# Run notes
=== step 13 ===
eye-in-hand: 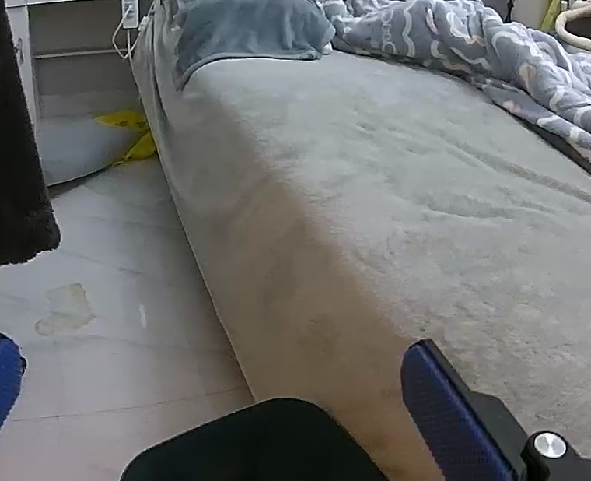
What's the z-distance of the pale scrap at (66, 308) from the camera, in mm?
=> Maybe 907 millimetres.
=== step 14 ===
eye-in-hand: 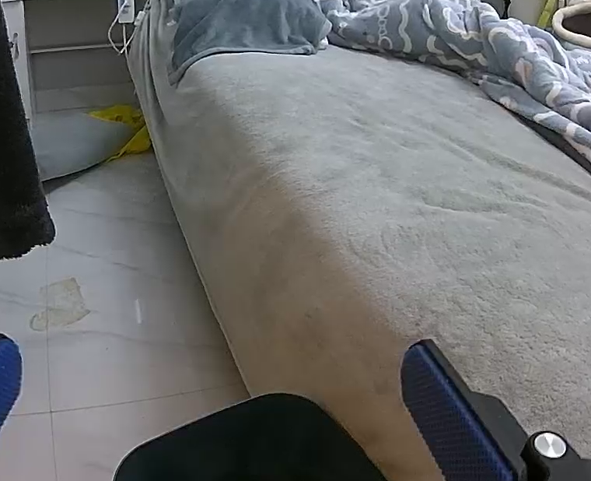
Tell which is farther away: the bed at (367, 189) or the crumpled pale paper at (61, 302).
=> The crumpled pale paper is more distant.
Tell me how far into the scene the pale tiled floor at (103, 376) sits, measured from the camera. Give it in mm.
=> Roughly 774 millimetres from the viewpoint.
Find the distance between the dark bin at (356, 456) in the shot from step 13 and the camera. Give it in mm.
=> It's roughly 416 millimetres from the lens.
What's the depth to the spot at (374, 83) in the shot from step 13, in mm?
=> 950 millimetres from the camera.
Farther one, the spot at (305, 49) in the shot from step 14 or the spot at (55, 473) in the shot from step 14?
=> It's the spot at (305, 49) in the shot from step 14.
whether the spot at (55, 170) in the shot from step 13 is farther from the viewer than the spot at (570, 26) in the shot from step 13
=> no
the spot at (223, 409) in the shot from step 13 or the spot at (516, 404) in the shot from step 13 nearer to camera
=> The spot at (516, 404) in the shot from step 13 is in front.
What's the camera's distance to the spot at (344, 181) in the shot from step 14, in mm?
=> 550 millimetres, roughly.
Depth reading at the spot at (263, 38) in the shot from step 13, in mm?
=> Maybe 1116 millimetres.
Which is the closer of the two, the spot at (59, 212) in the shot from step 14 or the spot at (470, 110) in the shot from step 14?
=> Going with the spot at (470, 110) in the shot from step 14.
